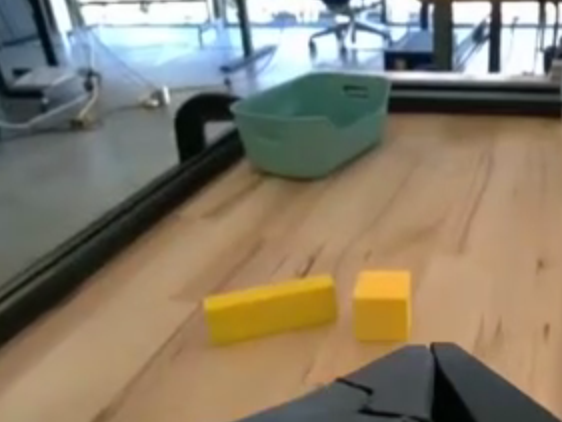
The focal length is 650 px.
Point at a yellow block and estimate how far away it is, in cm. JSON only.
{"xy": [255, 313], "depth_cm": 37.1}
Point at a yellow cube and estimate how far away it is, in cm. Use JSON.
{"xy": [385, 287], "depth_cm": 36.3}
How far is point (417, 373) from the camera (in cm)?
9.1
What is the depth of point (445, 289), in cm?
41.2
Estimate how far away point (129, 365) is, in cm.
36.3
